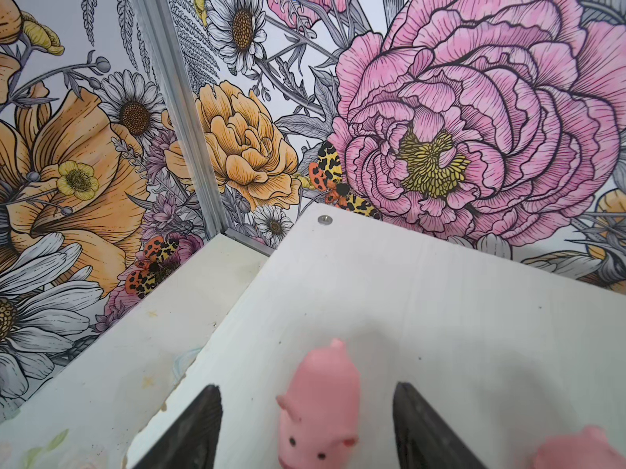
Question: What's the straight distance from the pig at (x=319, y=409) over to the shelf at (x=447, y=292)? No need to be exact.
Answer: 11 cm

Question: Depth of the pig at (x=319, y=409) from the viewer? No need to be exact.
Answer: 10 cm

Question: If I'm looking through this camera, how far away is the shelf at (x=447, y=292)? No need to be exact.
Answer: 17 cm

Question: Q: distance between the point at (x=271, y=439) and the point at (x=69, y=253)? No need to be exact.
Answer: 55 cm

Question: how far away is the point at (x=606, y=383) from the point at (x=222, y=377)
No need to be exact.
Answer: 19 cm

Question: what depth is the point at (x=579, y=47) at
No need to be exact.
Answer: 26 cm

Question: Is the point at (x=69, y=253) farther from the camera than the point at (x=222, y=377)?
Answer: yes

